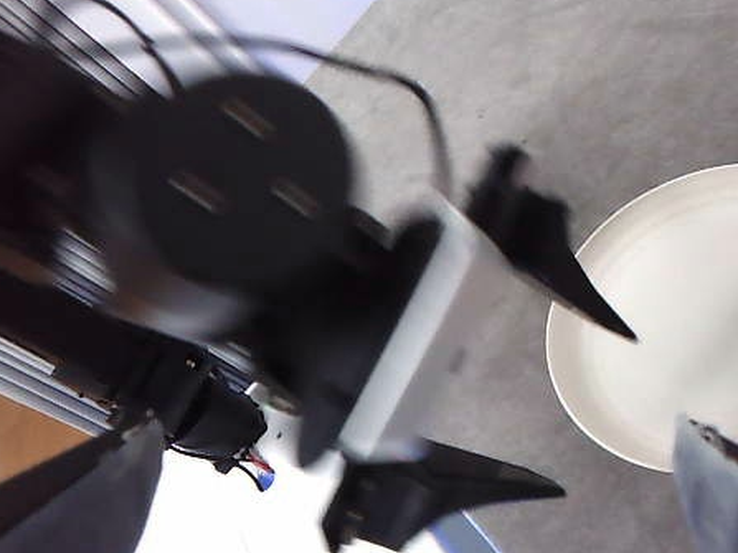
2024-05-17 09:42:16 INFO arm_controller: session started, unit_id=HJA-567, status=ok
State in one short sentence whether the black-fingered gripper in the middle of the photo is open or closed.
The black-fingered gripper is open.
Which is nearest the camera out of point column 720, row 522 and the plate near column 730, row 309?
Point column 720, row 522.
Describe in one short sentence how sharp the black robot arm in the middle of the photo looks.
The black robot arm looks blurry.
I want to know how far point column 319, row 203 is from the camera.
0.204 meters.
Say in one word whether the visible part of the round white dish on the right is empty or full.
Empty
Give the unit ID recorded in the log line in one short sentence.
The unit ID is HJA-567.
